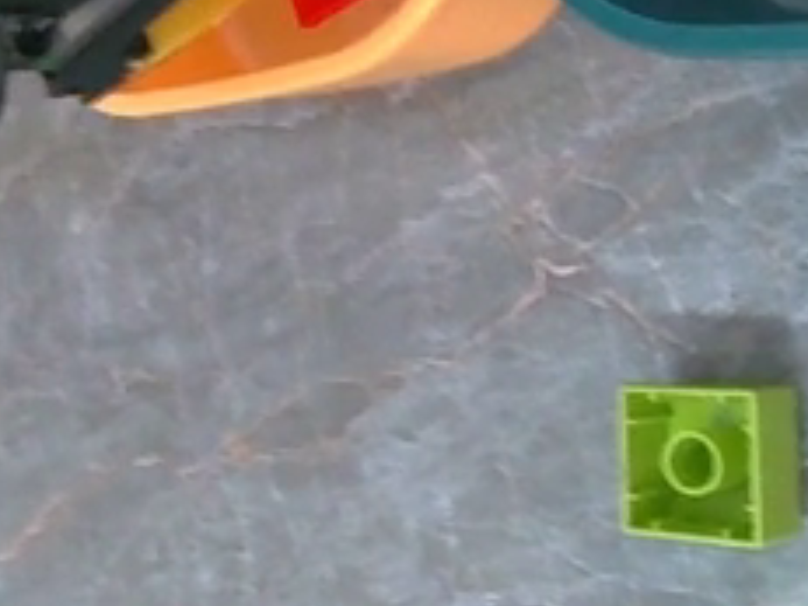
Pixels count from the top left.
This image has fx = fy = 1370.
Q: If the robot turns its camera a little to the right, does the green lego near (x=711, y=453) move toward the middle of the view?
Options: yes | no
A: yes
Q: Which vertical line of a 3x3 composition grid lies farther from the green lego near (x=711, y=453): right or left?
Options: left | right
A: left
